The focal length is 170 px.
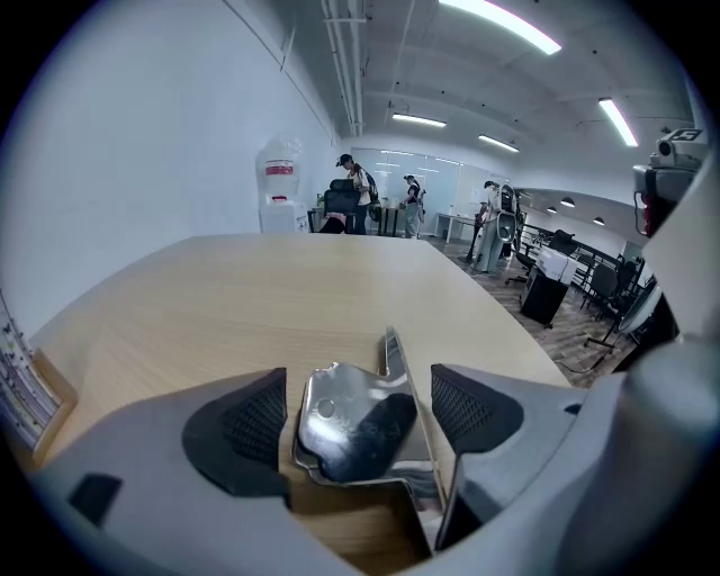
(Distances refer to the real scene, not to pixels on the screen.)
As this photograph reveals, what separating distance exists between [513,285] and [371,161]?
4.56 metres

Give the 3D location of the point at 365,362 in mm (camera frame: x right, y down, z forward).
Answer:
(1, 65, 135)

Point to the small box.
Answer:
(25, 395)

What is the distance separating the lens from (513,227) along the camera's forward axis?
217.7 centimetres

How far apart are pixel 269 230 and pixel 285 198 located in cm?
26.8

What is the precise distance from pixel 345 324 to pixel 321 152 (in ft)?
10.69

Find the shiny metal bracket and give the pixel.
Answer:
(349, 421)

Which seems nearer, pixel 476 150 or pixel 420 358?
pixel 420 358

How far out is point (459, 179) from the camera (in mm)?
4195

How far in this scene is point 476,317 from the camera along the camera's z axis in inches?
7.74

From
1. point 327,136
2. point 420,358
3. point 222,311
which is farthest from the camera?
point 327,136

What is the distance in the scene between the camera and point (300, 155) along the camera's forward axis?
1.07m

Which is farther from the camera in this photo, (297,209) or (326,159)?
(326,159)

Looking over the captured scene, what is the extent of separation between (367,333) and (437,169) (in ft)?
18.64

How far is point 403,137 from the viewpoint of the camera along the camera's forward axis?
3.81 meters

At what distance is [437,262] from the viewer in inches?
15.09

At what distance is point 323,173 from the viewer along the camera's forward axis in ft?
8.76

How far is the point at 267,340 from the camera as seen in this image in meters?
0.15

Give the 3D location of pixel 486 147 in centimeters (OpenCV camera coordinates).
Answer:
(372.5, -418.1, 360.6)
